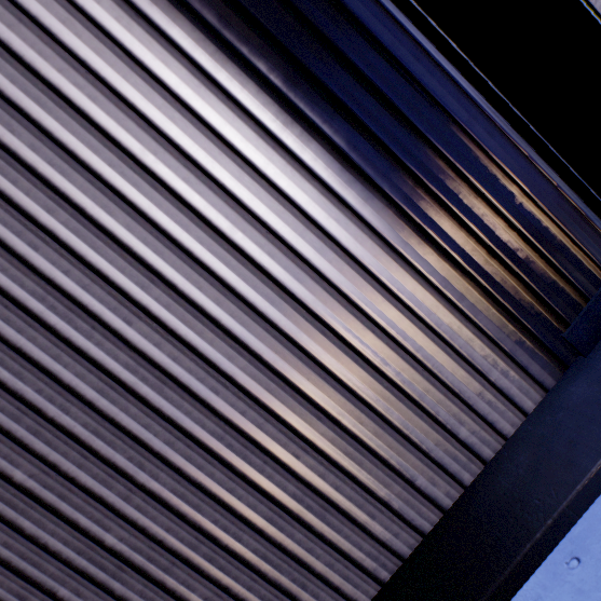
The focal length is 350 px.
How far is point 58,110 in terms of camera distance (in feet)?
4.03

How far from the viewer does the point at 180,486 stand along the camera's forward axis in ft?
4.47

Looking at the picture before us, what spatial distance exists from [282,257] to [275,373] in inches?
18.2

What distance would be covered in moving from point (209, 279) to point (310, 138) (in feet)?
2.18

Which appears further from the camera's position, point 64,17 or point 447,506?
point 447,506

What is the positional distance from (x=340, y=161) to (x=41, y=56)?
44.2 inches

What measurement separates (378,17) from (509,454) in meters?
1.82

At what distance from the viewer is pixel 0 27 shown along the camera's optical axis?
1.19 metres

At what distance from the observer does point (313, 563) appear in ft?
4.73

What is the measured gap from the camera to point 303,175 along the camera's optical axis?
1331mm

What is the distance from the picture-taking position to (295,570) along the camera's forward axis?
143cm

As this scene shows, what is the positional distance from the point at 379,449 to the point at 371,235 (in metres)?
0.88

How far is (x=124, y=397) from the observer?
1.32m

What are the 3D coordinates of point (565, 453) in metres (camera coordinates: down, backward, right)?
(0.56, -1.26, 0.97)

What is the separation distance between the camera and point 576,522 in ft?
3.82

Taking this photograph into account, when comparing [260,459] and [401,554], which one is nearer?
[260,459]

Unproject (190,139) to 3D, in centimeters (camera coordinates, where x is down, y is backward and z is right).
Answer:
(-60, -128, -41)

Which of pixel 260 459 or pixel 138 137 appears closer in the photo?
pixel 138 137

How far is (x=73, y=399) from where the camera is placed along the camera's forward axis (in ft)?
4.26

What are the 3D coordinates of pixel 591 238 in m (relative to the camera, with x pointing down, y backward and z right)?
(-0.26, -1.49, 1.24)

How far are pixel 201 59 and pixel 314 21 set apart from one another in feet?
1.47
